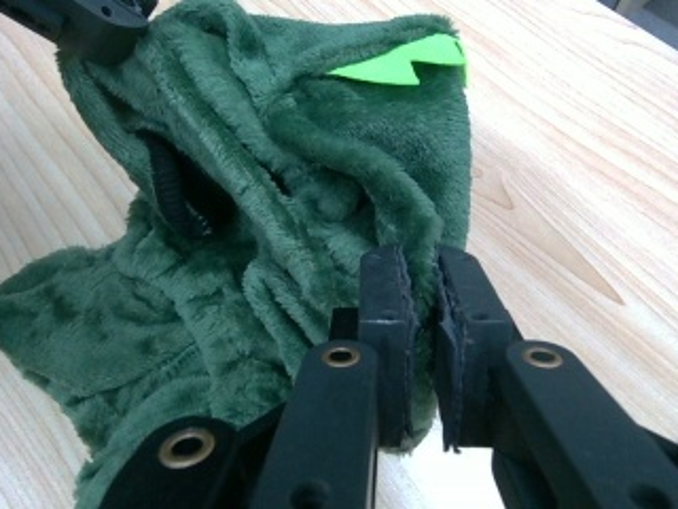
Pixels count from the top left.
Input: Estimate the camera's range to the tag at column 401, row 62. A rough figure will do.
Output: 12 centimeters
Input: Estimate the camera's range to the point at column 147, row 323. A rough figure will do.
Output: 19 centimeters
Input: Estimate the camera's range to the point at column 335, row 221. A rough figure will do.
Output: 12 centimeters
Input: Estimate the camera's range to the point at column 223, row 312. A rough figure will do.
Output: 17 centimeters
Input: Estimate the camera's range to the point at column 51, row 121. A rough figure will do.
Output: 28 centimeters
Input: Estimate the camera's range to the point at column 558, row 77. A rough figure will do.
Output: 29 centimeters
